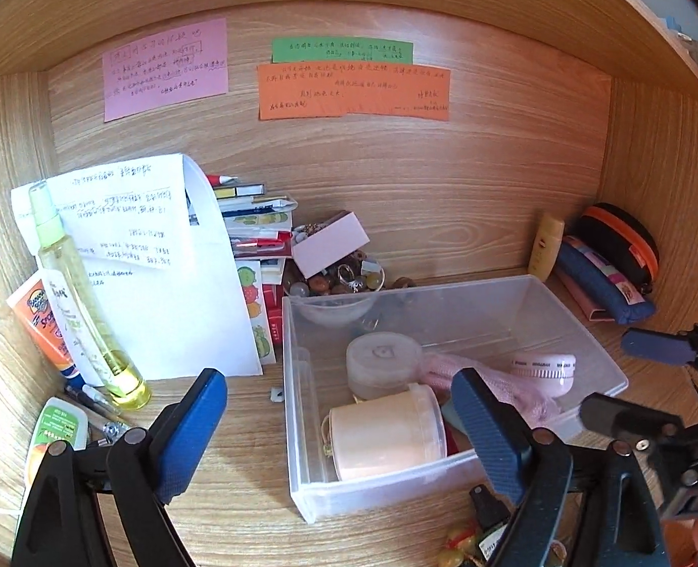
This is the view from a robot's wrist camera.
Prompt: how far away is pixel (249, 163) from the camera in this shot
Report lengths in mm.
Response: I'd say 301 mm.

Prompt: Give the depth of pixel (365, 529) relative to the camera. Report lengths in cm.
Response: It's roughly 16.2 cm from the lens.

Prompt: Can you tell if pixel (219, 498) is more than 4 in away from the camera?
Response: yes

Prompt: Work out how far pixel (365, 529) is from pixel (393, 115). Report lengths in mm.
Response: About 377 mm.

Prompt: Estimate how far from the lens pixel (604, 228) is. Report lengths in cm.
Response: Approximately 33.5 cm.

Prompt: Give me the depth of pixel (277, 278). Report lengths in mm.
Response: 259 mm, roughly.

